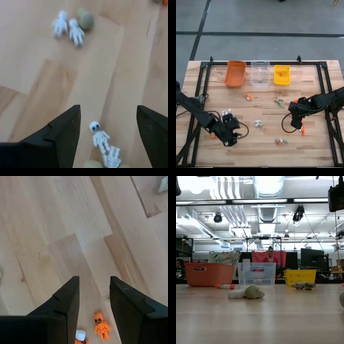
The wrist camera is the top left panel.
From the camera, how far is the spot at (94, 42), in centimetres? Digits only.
20.5

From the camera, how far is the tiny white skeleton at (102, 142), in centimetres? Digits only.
16.1

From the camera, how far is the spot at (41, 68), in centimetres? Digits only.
18.4

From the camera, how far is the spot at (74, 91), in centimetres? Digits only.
18.2

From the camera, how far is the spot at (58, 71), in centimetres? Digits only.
18.6

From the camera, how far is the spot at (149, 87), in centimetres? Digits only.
19.8

